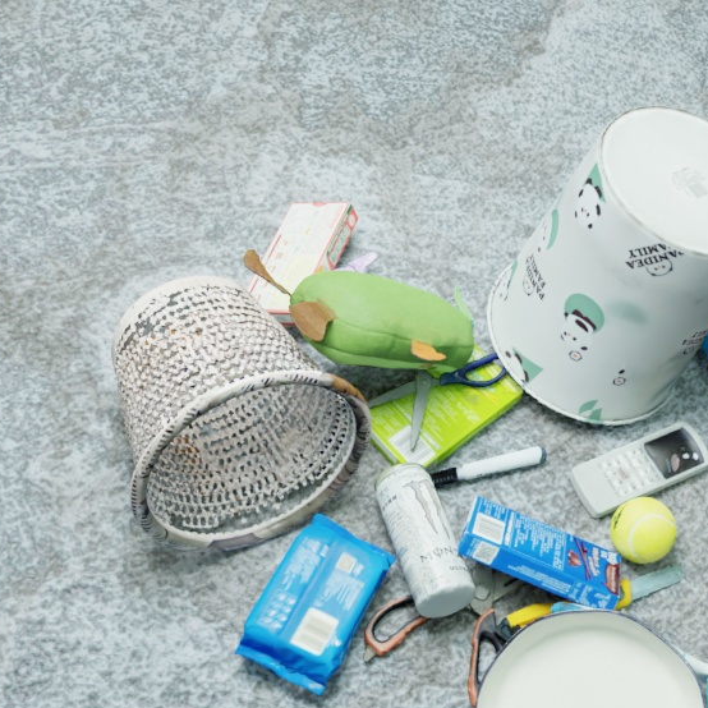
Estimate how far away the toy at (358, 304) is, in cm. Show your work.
Opposite edges: (246, 266), (469, 313)
True span: about 21.8 cm
Span in the image = sqrt((469 - 246)^2 + (313 - 266)^2) = 228 px
Focal length: about 1170 px
Depth = focal length * true span / span in the image = 1170 * 21.8 / 228 = 111.9 cm
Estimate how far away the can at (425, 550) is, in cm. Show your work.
Opposite edges: (396, 465), (452, 614)
True span: about 15.2 cm
Span in the image = sqrt((452 - 396)^2 + (614 - 465)^2) = 159 px
Depth = focal length * true span / span in the image = 1170 * 15.2 / 159 = 111.8 cm
